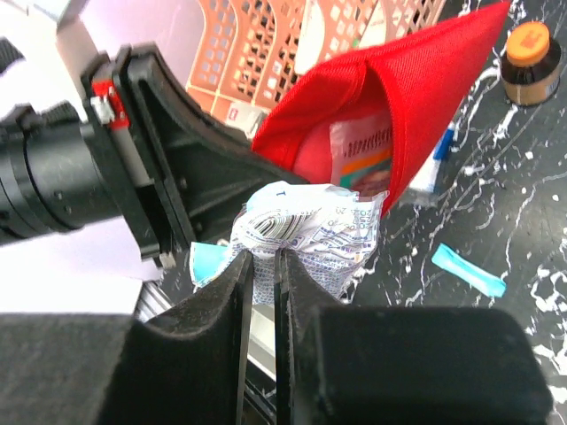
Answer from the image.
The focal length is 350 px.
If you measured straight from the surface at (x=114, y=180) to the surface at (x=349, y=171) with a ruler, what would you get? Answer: 13.4 cm
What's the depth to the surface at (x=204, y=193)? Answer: 19.5 cm
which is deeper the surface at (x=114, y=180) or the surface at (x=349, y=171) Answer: the surface at (x=349, y=171)
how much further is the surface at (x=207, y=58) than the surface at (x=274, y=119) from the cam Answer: 39.1 cm
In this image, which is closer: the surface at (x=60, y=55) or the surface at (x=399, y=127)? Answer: the surface at (x=60, y=55)
